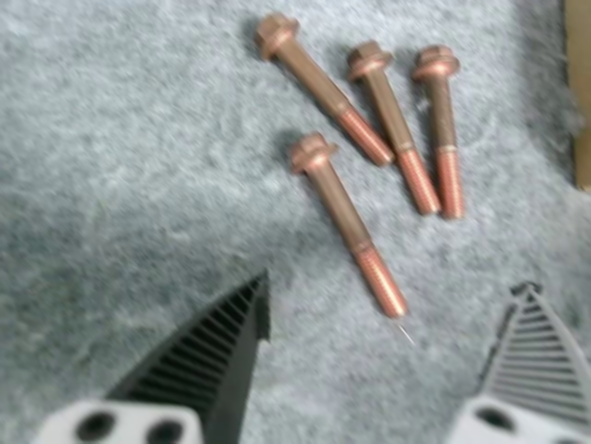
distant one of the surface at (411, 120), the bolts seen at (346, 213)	the surface at (411, 120)
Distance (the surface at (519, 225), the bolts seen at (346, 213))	8.3cm
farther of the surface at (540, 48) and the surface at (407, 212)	the surface at (540, 48)
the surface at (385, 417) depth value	14.9cm
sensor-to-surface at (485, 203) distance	18.4cm
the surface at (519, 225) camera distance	18.5cm
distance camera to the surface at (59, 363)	13.0cm
